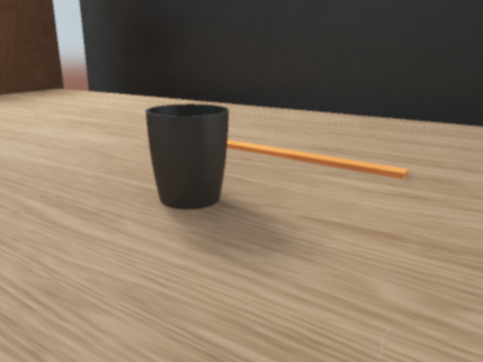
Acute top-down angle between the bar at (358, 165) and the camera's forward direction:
57 degrees
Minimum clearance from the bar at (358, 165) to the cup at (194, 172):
10.9 centimetres
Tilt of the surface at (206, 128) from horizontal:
88 degrees
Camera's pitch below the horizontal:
19 degrees
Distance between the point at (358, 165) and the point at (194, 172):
16.0 centimetres
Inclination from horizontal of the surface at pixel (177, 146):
86 degrees
